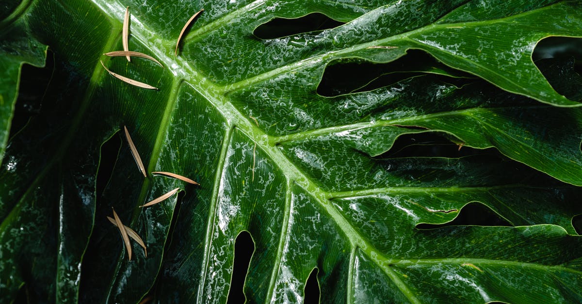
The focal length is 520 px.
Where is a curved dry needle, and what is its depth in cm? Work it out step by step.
Position in the image: (132, 54)
Opposite edges: (103, 54), (163, 66)
Size in the image = sqrt((163 - 103)**2 + (66 - 54)**2) = 61 px
Actual size ~ 5.0 cm
Distance from the camera = focal length * actual size / size in the image = 520 * 5.0 / 61 = 42.6 cm
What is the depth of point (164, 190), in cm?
43.0
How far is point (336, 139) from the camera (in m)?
0.432
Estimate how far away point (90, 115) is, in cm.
41.4
